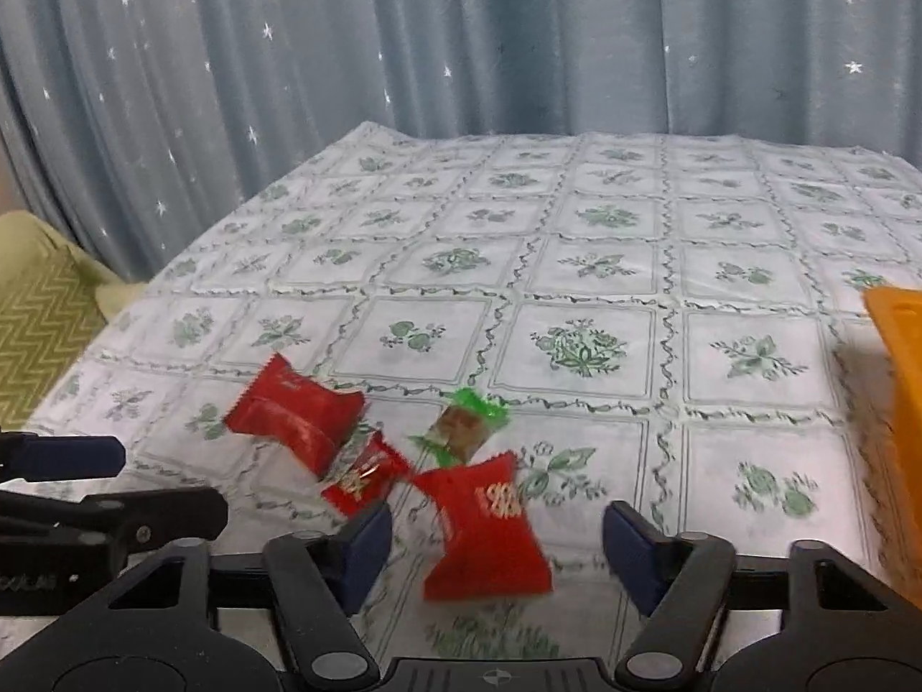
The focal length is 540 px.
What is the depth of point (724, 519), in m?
0.199
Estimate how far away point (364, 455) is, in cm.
23.1
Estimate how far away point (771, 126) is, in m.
0.603
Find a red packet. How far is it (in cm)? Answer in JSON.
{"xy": [487, 540], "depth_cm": 19.2}
